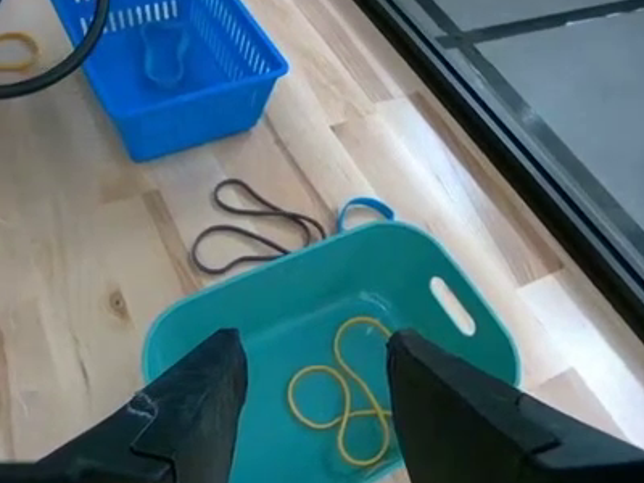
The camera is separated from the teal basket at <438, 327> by 27 cm.
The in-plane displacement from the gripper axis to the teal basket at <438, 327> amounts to 8 cm to the right and 7 cm down.
